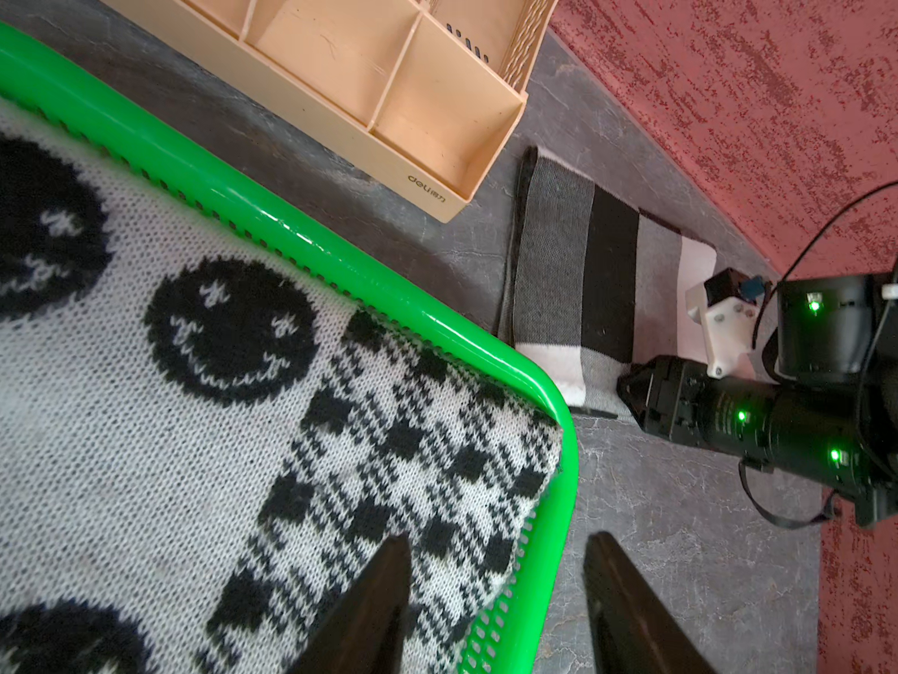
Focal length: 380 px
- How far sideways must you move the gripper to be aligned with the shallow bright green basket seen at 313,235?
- My estimate is 3.6 in to the left.
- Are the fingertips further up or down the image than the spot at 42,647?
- In the image, the fingertips appear further up.
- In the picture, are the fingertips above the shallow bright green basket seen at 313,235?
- No.
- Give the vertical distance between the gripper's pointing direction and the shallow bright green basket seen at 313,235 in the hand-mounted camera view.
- 1.8 in up relative to the gripper axis.
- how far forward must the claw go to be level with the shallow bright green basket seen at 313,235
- It's 5.0 in.
